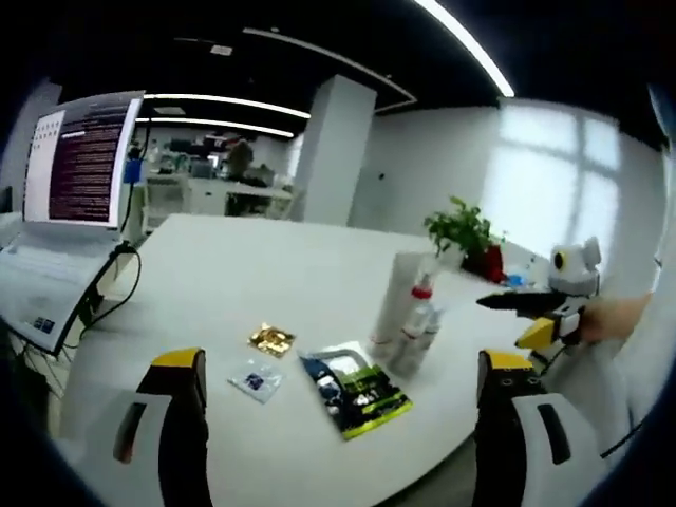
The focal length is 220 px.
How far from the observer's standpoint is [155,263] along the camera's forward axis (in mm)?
438

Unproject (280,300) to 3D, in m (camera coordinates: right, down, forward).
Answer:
(-0.135, 0.106, 0.469)

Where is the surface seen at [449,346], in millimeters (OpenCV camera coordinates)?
(231, 206, 415)

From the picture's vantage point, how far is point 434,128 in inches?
107.14

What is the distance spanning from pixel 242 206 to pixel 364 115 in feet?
7.35

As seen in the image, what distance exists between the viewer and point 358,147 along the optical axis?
3.02m

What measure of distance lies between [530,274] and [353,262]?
133.3 cm

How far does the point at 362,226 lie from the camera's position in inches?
157.47

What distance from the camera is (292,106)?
167.25 inches

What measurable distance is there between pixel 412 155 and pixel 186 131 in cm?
541.6

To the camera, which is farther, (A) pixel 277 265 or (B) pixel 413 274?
(A) pixel 277 265

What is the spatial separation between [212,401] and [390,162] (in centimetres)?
380.2

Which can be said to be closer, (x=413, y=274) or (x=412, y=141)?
(x=413, y=274)

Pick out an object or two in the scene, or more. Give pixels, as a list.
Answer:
- small clear packet (256, 379)

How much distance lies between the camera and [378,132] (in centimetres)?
370.3

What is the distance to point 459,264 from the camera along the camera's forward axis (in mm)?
1106

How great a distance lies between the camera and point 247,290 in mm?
468
